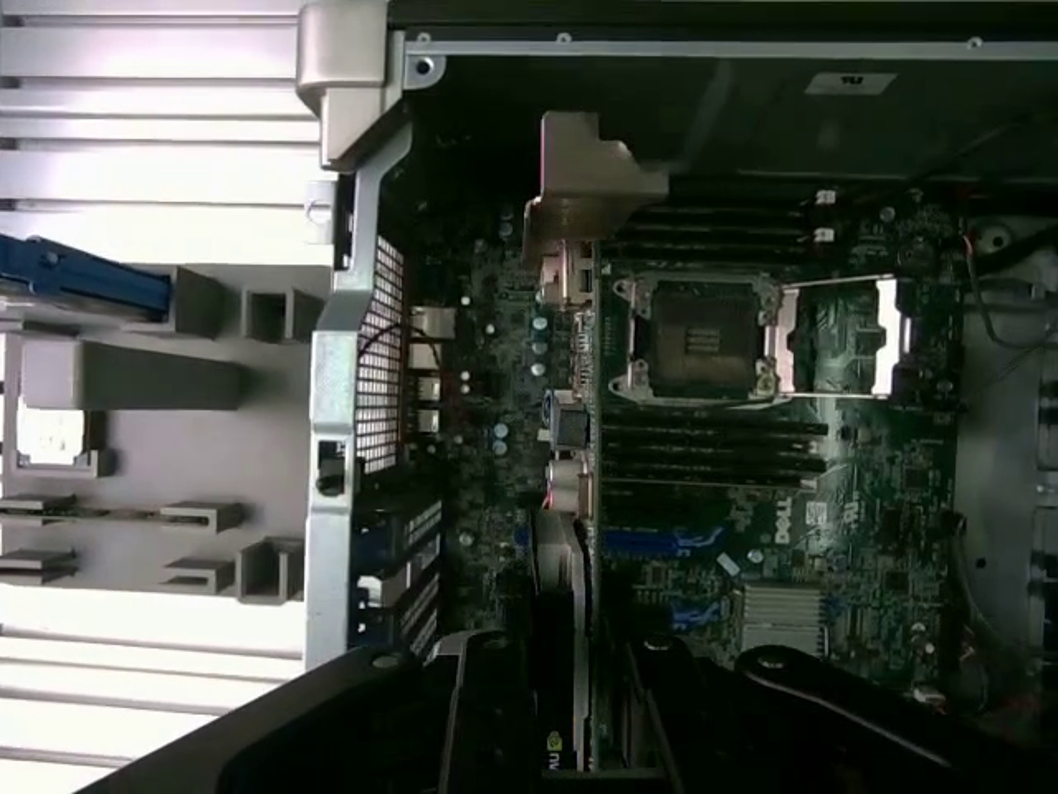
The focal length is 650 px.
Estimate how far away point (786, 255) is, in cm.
36.2
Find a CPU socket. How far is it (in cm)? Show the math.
Location: (703, 331)
Edge pixels: (628, 339), (783, 342)
Apparent span = √((783 − 628)² + (342 − 339)²) = 155 px
True span ≈ 8.5 cm
Depth = focal length × true span ÷ apparent span = 650 × 8.5 ÷ 155 = 35.6 cm
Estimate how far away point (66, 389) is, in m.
0.264
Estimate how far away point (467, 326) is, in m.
0.378
